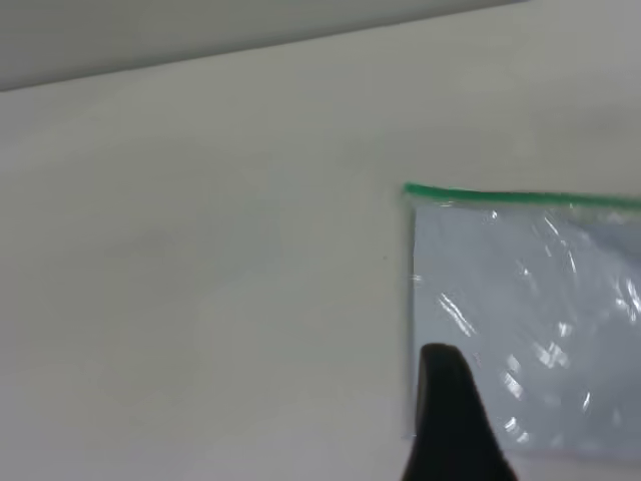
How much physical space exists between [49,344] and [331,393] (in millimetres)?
218

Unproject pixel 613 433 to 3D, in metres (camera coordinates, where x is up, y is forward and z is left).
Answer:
(-0.149, 0.496, -0.229)

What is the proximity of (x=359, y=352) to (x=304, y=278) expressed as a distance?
0.258 ft

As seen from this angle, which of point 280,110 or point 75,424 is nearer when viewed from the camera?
point 75,424

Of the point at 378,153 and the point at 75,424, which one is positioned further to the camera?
the point at 378,153

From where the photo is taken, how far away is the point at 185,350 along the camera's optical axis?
48.3 cm

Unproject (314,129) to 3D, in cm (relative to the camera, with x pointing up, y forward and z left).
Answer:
(11.6, 60.3, 1.2)

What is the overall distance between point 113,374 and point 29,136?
23.7 centimetres

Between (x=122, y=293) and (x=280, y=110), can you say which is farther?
(x=280, y=110)

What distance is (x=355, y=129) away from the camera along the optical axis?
60.9 centimetres

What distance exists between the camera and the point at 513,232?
1.889 ft

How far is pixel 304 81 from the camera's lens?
62.9 centimetres

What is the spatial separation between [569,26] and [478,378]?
0.45m

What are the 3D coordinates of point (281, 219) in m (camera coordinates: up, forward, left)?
(0.025, 0.550, 0.041)

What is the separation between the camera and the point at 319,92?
62.5cm

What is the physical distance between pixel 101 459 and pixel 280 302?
176 mm

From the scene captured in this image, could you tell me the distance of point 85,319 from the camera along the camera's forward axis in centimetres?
48.3

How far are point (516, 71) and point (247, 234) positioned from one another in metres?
0.36

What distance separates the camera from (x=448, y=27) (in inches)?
27.32

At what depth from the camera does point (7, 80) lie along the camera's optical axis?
0.58 meters

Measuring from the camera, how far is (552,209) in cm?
59.2
